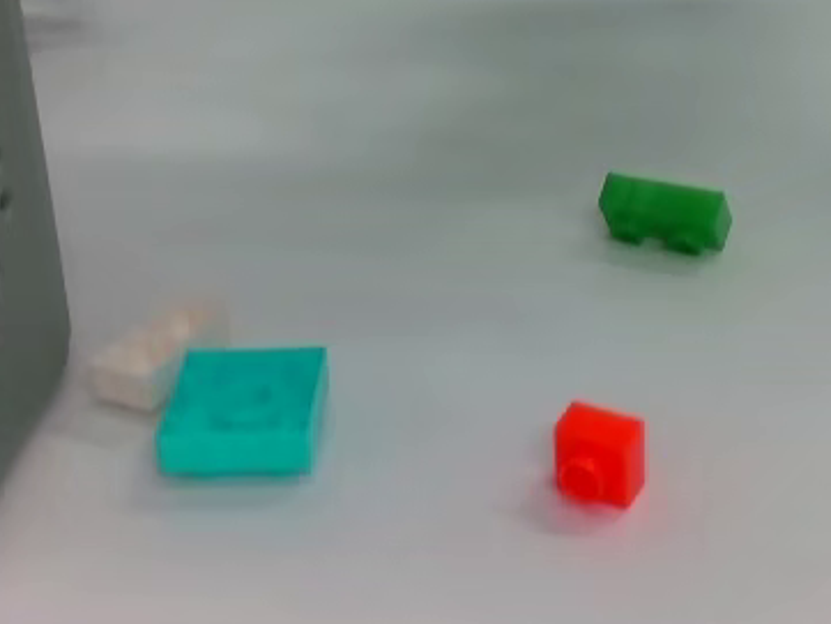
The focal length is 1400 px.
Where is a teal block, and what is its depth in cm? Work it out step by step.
Location: (245, 415)
Endpoints: (163, 415), (322, 411)
Size in the image = √((322 − 163)² + (415 − 411)²) = 159 px
True size ≈ 3.3 cm
Depth = focal length × true size / size in the image = 1400 × 3.3 / 159 = 29.1 cm
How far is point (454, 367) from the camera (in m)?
0.326
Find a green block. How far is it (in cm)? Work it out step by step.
Location: (689, 219)
Endpoints: (599, 204), (730, 227)
Size in the image = √((730 − 599)² + (227 − 204)²) = 133 px
True size ≈ 3.4 cm
Depth = focal length × true size / size in the image = 1400 × 3.4 / 133 = 35.8 cm
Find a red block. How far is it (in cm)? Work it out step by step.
Location: (597, 443)
Endpoints: (599, 408), (599, 503)
Size in the image = 503 − 408 = 95 px
True size ≈ 1.8 cm
Depth = focal length × true size / size in the image = 1400 × 1.8 / 95 = 26.5 cm
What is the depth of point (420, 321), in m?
0.345
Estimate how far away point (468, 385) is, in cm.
31.9
